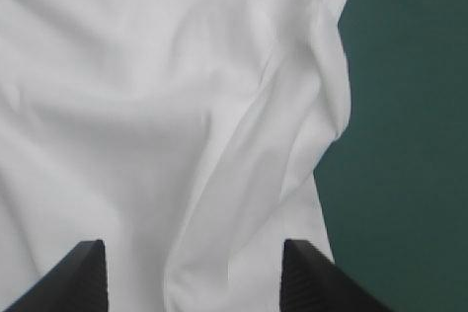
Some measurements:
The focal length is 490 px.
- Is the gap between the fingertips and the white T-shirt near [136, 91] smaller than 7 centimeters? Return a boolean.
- false
